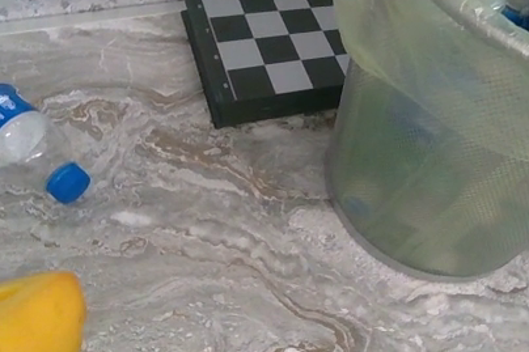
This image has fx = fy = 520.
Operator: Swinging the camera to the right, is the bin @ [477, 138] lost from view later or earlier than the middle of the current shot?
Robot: later
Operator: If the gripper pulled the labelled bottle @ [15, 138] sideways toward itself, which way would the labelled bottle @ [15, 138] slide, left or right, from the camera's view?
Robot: right
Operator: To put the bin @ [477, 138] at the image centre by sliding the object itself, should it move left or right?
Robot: left
